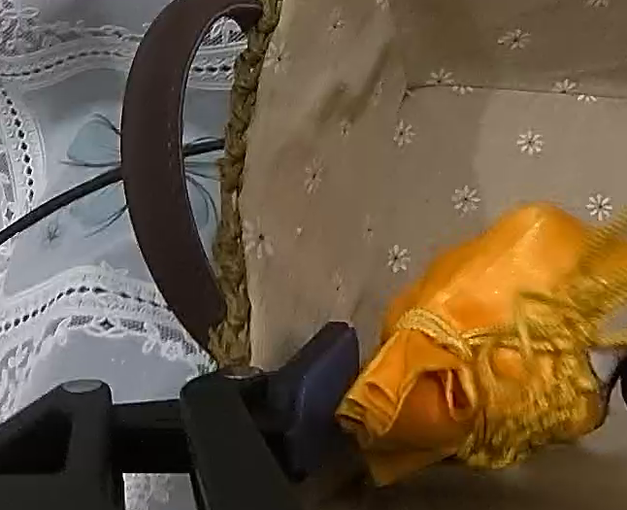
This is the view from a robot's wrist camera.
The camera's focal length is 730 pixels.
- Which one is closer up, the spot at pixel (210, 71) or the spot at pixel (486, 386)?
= spot at pixel (486, 386)
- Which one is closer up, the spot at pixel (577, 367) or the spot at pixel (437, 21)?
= spot at pixel (577, 367)
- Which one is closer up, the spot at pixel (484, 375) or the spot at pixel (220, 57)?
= spot at pixel (484, 375)
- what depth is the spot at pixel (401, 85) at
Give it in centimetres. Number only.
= 22.7
